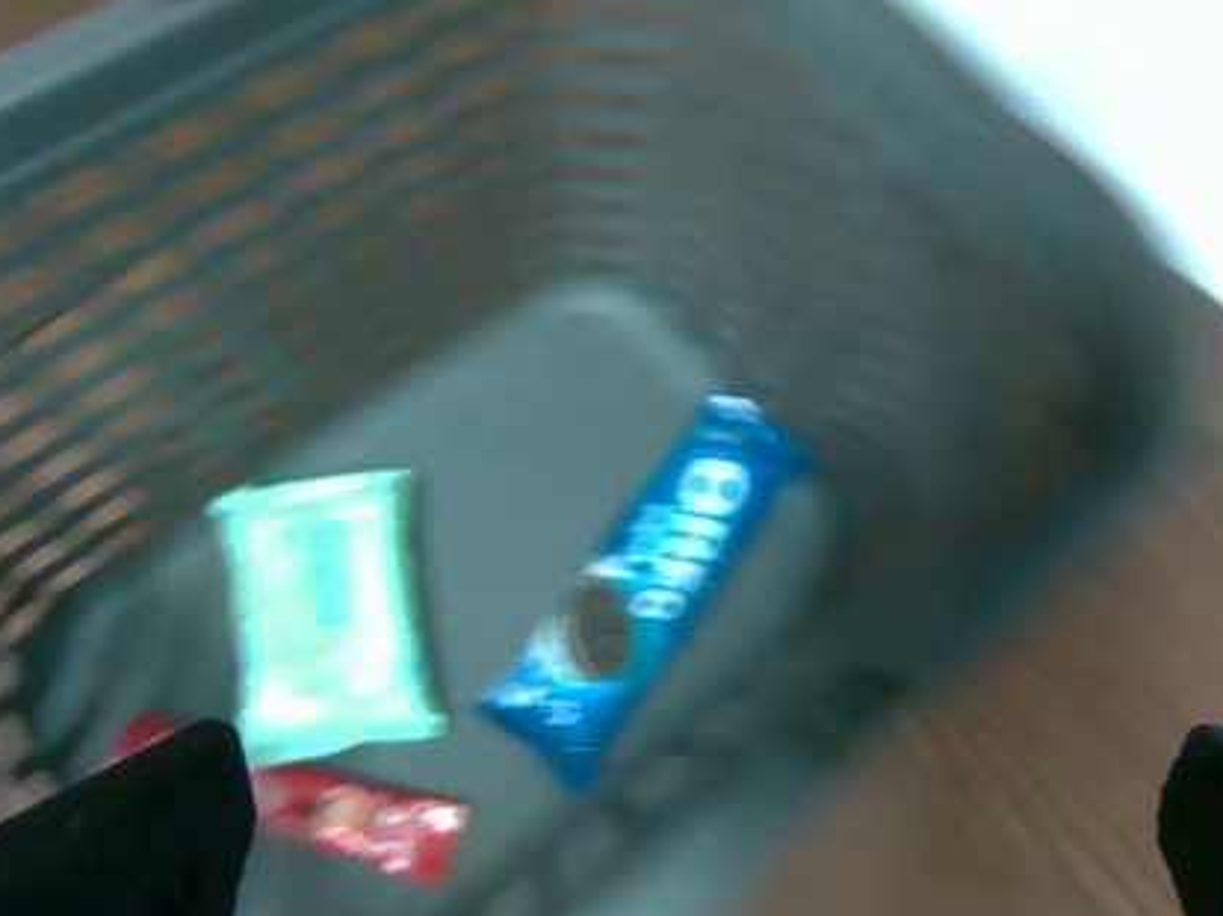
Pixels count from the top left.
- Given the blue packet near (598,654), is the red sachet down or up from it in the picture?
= down
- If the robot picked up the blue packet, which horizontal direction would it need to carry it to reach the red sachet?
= left
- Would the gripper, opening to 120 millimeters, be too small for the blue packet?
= no
